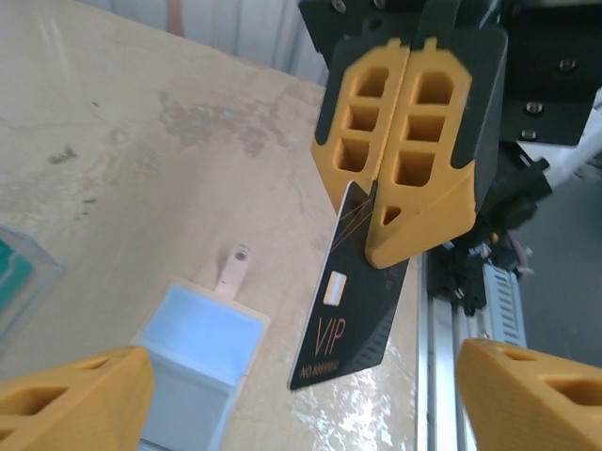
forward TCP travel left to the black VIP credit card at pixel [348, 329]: 0.6 in.
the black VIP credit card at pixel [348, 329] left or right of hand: Right.
